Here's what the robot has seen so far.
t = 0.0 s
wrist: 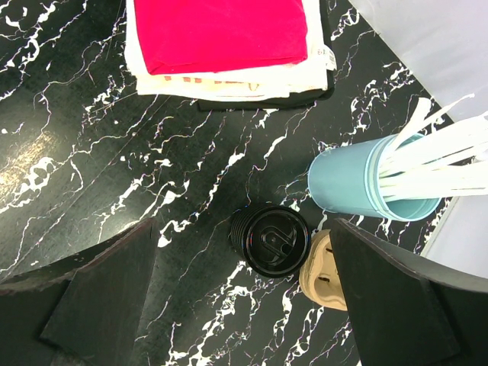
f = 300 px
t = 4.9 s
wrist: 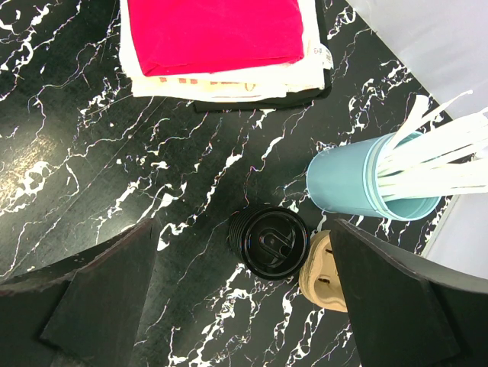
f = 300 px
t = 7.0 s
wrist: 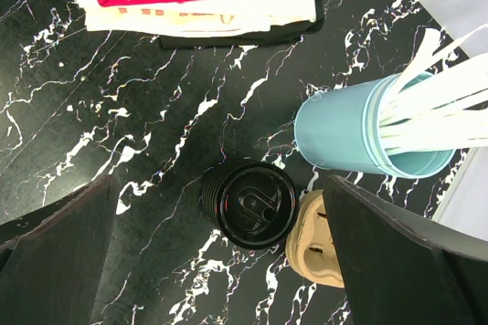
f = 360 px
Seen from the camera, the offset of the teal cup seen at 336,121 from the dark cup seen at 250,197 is 10 centimetres right, 8 centimetres up and 1 centimetre forward.
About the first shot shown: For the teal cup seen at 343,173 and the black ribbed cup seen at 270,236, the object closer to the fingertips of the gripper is the black ribbed cup.
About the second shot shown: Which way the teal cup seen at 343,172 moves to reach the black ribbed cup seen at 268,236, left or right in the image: left.
